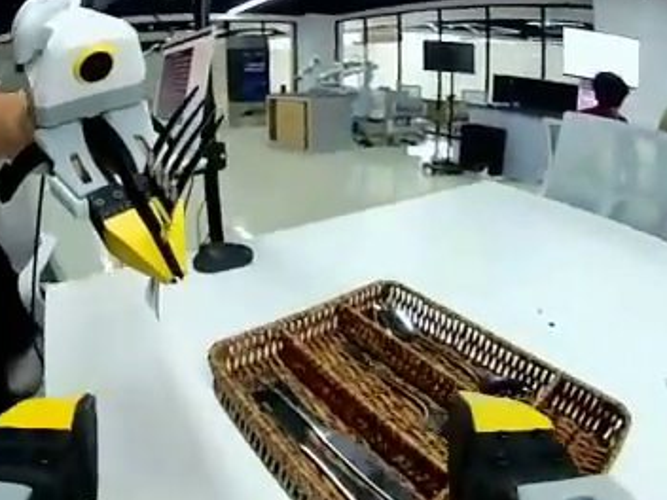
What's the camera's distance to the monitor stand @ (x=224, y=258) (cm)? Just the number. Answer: 63.5
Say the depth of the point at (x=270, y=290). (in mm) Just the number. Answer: 575
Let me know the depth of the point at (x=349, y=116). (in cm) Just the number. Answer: 564.8
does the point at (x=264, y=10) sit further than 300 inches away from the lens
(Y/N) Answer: N
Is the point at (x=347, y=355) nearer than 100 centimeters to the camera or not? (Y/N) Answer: Y
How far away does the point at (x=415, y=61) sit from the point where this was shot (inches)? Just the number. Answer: 225.6
